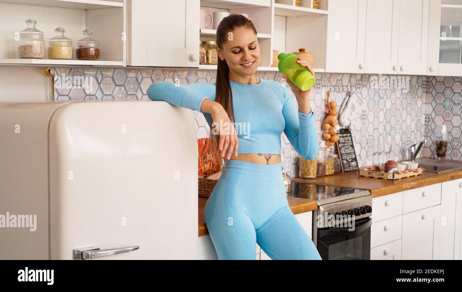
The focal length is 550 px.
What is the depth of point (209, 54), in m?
2.662
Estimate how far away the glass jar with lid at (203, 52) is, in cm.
262.7
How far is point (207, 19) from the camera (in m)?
2.627
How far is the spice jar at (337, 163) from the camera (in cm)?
382.2
